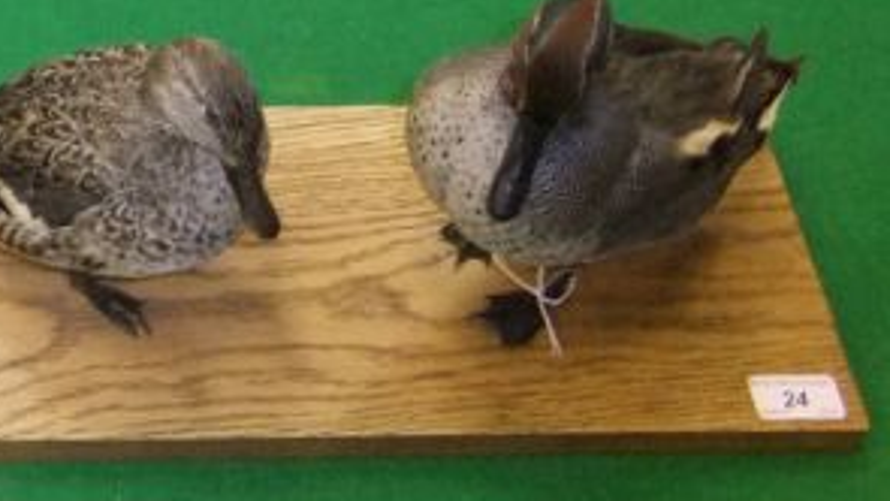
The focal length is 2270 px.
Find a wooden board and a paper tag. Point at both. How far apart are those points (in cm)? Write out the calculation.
Wooden board: at (203, 360), depth ≈ 125.4 cm
Paper tag: at (797, 396), depth ≈ 123.9 cm
Offset across the image ≈ 32.4 cm
Depth offset = 125.4 − 123.9 = 1.5 cm
Straight-line distance = √(offset across the image² + depth offset²) = √(32.4² + 1.5²) = 32.4 cm
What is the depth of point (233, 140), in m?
1.10
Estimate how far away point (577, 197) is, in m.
1.13
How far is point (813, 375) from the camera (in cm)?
124.5
